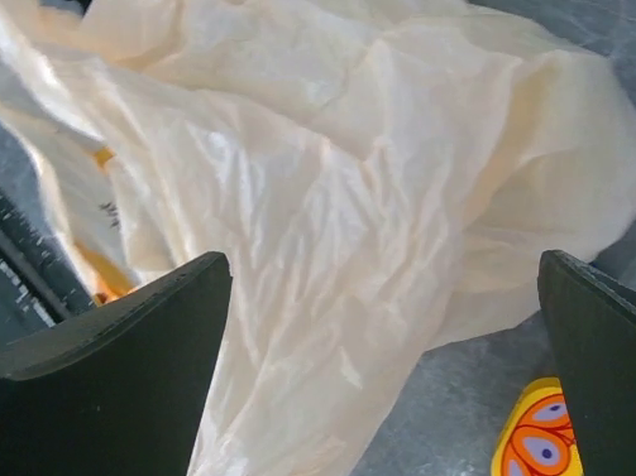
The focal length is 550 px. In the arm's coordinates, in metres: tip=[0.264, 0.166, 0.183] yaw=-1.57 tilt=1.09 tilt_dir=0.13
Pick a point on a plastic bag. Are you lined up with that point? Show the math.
Plastic bag: pixel (369, 140)
Spot straight below the gripper: (406, 268)
Offset right in the picture: about -0.014 m
Offset up in the picture: about 0.045 m
Picture right, in the arm's axes = (cos(yaw), sin(yaw)) = (cos(-1.57), sin(-1.57)) = (0.001, -1.000)
Picture up, in the arm's axes = (-sin(yaw), cos(yaw)) = (1.000, 0.001)
Move = offset right * picture right + offset up * picture up = -0.014 * (0.001, -1.000) + 0.045 * (1.000, 0.001) = (0.045, 0.014) m
New position = tip + move = (0.264, 0.166) + (0.045, 0.014) = (0.309, 0.180) m
Distance to move = sqrt(0.045^2 + 0.014^2) = 0.047 m
Lined up (within 0.02 m)? 0.047 >= 0.02, so no
